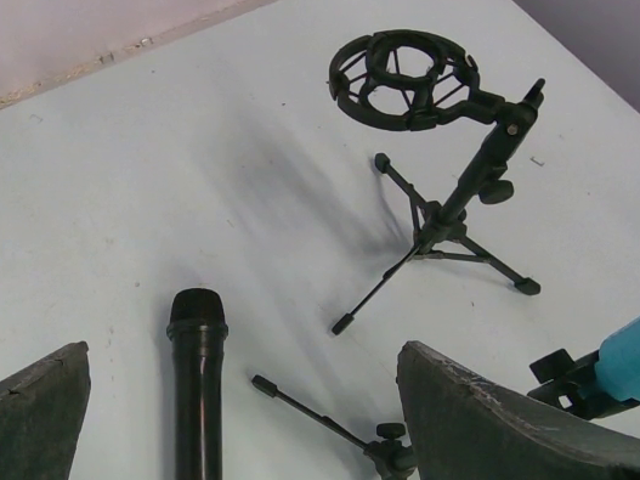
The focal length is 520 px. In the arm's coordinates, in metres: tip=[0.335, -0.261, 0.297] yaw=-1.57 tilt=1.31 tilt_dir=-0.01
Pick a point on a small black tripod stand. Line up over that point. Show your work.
Small black tripod stand: at (394, 457)
Spot straight below the gripper: (228, 470)
Gap right in the image ≈ 0.120 m
Gap up in the image ≈ 0.005 m
Image right, in the arm's axes = (cos(yaw), sin(yaw)) = (cos(-1.57), sin(-1.57)) = (0.001, -1.000)
Image up, in the arm's axes = (-sin(yaw), cos(yaw)) = (1.000, 0.001)
Move = gap right × image right + gap up × image up = 0.120 × (0.001, -1.000) + 0.005 × (1.000, 0.001) = (0.005, -0.120) m
New position = tip + move = (0.335, -0.261) + (0.005, -0.120) = (0.340, -0.381) m
Distance to move = √(0.005² + (-0.120)²) = 0.120 m
Lined up before moving (within 0.02 m)? 0.120 ≥ 0.02, so no
